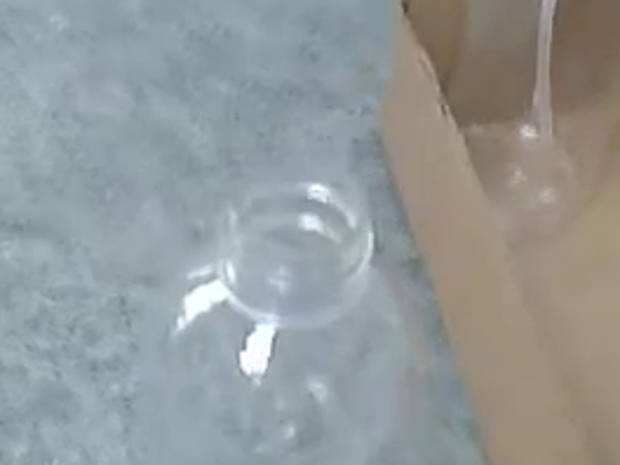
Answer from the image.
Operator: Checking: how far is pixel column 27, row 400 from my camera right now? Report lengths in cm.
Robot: 28.2 centimetres
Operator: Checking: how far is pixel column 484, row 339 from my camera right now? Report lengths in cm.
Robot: 28.7 centimetres
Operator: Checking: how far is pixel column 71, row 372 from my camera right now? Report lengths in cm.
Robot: 28.8 centimetres
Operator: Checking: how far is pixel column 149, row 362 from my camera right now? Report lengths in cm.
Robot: 29.4 centimetres
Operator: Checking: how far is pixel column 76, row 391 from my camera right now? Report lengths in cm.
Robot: 28.5 centimetres
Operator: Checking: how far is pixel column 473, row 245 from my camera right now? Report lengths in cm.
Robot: 29.0 centimetres
